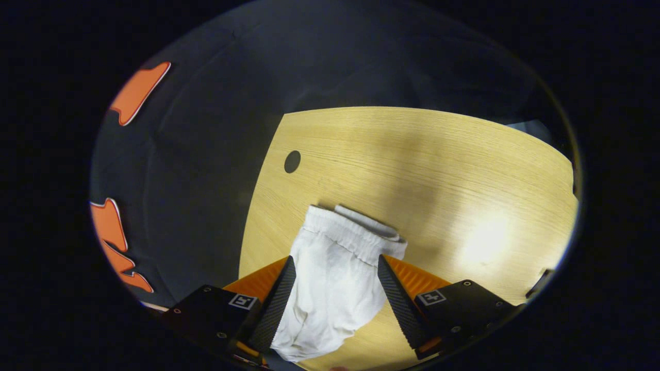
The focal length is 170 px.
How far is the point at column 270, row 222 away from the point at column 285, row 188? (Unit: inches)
~4.2 inches.
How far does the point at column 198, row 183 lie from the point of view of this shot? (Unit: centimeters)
~34.1 centimeters.
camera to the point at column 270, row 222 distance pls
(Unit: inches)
~15.4 inches.
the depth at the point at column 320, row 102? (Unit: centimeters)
~47.4 centimeters.
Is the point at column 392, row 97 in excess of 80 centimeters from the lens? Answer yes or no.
No.
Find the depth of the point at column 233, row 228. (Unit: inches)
~19.1 inches.
